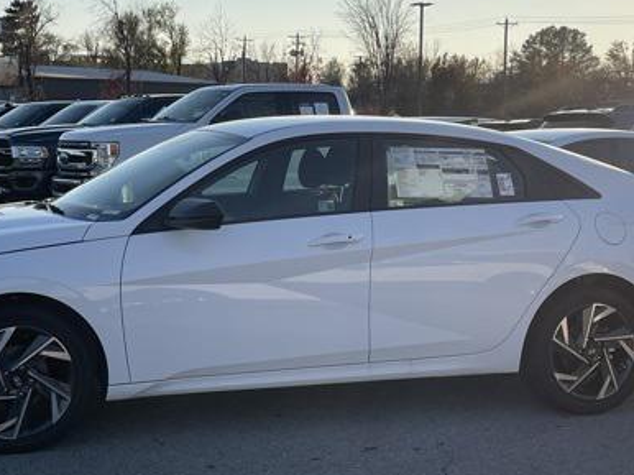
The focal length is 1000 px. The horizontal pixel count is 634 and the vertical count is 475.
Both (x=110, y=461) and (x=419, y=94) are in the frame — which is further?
(x=419, y=94)

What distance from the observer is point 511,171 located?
5.65 meters

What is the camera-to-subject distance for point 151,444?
496cm

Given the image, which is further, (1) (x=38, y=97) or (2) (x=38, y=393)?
(1) (x=38, y=97)

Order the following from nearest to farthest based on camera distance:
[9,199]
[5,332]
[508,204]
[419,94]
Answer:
[5,332] < [508,204] < [9,199] < [419,94]

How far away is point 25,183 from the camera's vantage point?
48.1ft

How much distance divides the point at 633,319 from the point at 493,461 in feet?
4.44

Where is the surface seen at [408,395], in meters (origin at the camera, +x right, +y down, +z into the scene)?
(0.54, 0.94, 6.00)

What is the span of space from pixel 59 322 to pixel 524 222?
2.53 metres

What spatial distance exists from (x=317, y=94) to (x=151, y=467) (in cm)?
907

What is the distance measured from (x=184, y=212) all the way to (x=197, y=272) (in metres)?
0.30

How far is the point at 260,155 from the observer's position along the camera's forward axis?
17.3ft

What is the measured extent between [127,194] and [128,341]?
88 centimetres

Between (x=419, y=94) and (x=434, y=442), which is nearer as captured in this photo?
(x=434, y=442)

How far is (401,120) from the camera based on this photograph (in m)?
5.62

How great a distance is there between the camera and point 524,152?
571 centimetres

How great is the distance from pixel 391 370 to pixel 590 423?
1.17 m

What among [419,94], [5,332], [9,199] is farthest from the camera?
[419,94]

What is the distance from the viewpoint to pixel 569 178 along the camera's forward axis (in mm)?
5702

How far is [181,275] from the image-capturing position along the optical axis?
4.86m

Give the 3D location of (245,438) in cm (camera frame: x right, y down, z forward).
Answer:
(-37, 103, 511)

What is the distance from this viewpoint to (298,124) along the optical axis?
5.50 metres

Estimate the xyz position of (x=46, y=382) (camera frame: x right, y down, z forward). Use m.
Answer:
(-1.30, 0.69, 4.74)
